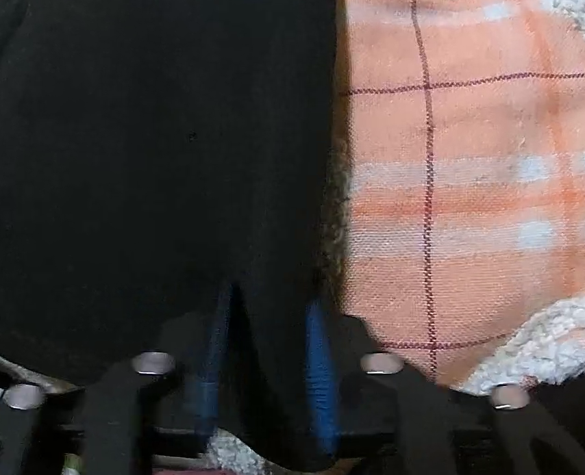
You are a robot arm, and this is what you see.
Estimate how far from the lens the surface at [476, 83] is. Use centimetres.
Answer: 11.1
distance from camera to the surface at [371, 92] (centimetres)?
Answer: 12.2
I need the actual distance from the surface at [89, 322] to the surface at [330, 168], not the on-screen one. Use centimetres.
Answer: 9.1
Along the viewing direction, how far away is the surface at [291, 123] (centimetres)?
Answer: 11.2
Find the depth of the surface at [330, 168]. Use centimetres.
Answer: 12.0
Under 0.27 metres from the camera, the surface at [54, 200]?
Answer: yes
